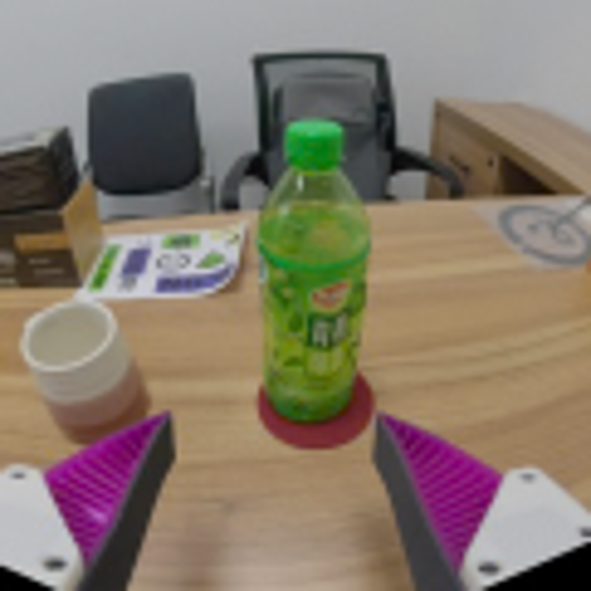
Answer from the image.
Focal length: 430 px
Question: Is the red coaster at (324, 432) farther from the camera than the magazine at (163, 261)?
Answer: Nope.

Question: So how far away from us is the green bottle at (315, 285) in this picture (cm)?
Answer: 22.3 cm.

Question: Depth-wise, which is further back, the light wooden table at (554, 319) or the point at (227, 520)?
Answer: The light wooden table at (554, 319).

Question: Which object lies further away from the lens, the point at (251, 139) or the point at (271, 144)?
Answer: The point at (251, 139).

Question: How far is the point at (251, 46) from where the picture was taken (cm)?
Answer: 134.9 cm.

